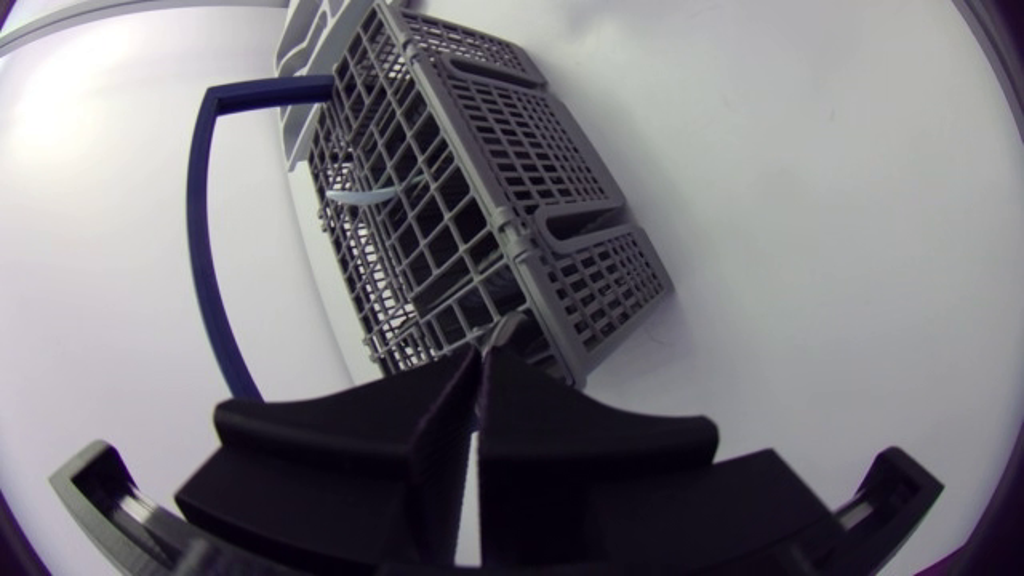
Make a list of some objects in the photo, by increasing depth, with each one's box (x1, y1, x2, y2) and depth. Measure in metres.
- gray plastic cutlery basket: [309, 2, 670, 387], 0.140 m
- blue plastic handle: [186, 75, 334, 400], 0.145 m

